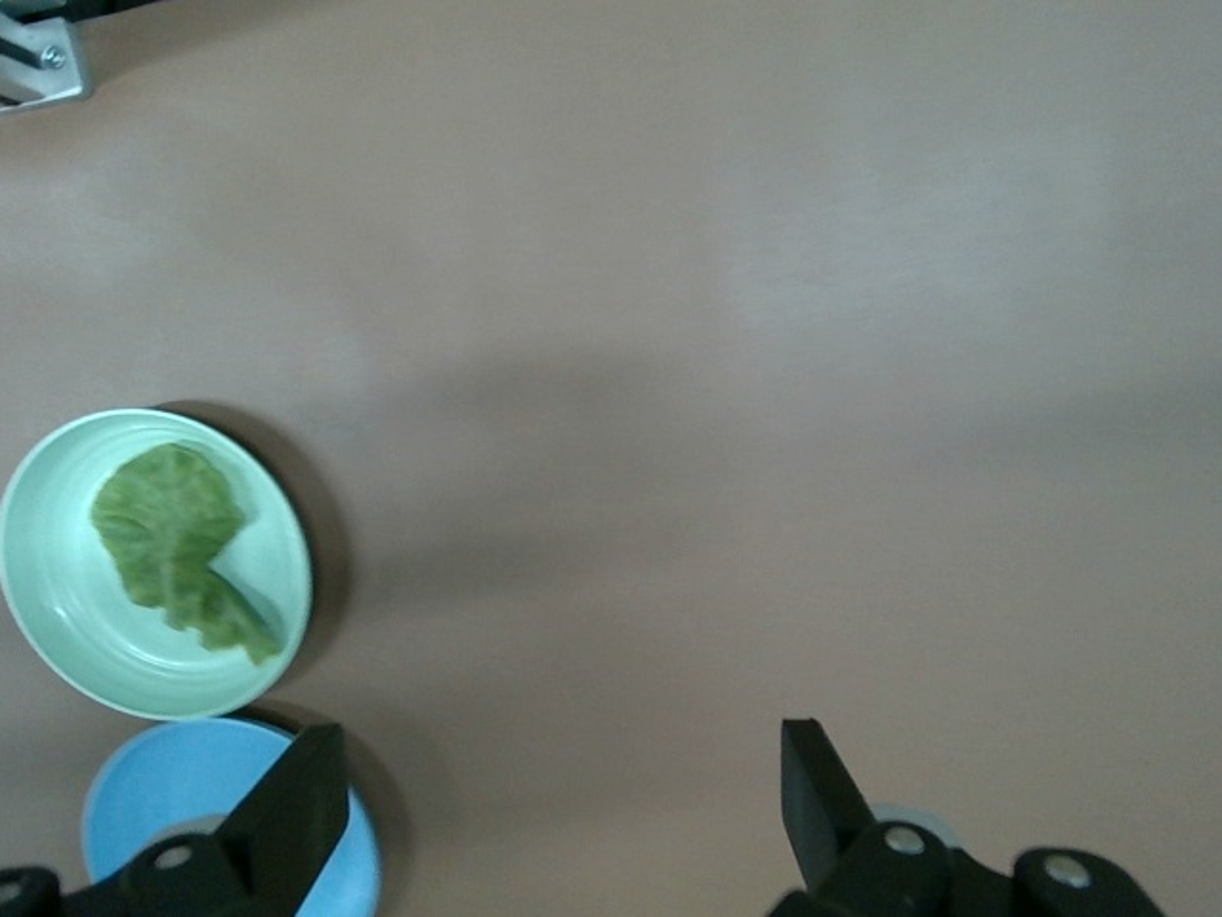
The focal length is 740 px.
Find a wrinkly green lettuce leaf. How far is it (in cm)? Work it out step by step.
Location: (163, 514)
Endpoints: (137, 456), (230, 647)
Apparent size = √((230 - 137)² + (647 - 456)²) = 212 px
Real size ≈ 12.9 cm
Distance from the camera = focal length × real size / apparent size = 740 × 12.9 / 212 = 45.0 cm
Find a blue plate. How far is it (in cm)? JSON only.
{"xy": [180, 774], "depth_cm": 48.3}
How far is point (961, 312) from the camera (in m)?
0.41
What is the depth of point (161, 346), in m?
0.45
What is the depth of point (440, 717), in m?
0.48
